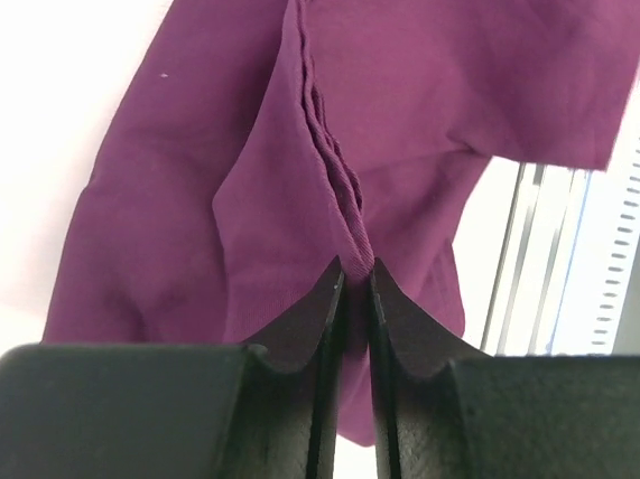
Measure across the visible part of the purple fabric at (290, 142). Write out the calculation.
Physical size ≈ 22.7 cm
Opposite edges: (103, 142), (613, 142)
Size in pixels = 613 − 103 = 510 px
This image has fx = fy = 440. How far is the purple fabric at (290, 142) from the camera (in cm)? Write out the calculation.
Distance = focal length × physical size / size in pixels = 440 × 22.7 / 510 = 19.6 cm
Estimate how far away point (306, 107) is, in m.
0.14
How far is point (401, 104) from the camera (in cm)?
21.7
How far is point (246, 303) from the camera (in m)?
0.17
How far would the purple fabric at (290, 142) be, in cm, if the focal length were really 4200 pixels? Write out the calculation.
Distance = focal length × physical size / size in pixels = 4200 × 22.7 / 510 = 186.9 cm
